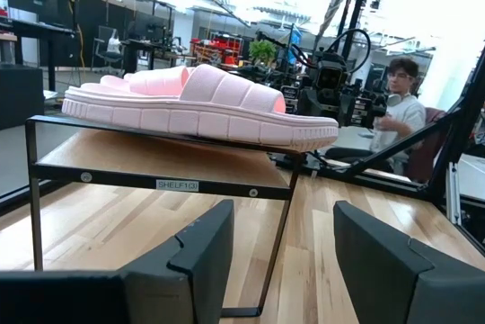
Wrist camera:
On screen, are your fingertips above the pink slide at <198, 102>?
no
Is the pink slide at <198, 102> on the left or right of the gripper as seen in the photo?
left
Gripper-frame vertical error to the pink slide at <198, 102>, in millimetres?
24 up
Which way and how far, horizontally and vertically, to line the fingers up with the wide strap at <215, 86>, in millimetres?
46 left, then 35 up
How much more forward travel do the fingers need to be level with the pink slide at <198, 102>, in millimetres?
128
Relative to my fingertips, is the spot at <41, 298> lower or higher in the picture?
lower
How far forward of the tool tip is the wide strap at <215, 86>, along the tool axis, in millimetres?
135
